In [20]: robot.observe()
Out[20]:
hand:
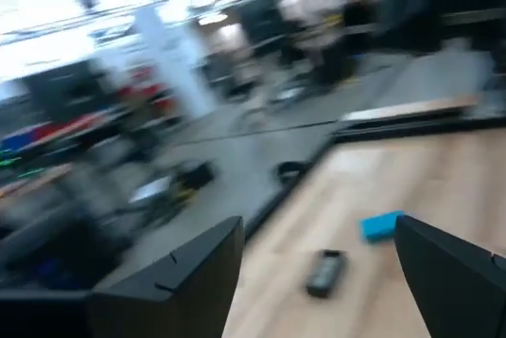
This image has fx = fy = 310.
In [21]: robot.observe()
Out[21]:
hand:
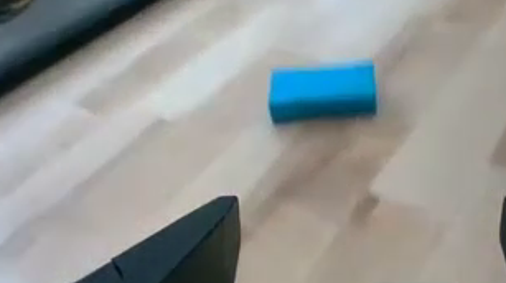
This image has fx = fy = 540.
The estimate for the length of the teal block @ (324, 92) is 62 millimetres.
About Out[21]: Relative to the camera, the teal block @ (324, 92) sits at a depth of 306 millimetres.
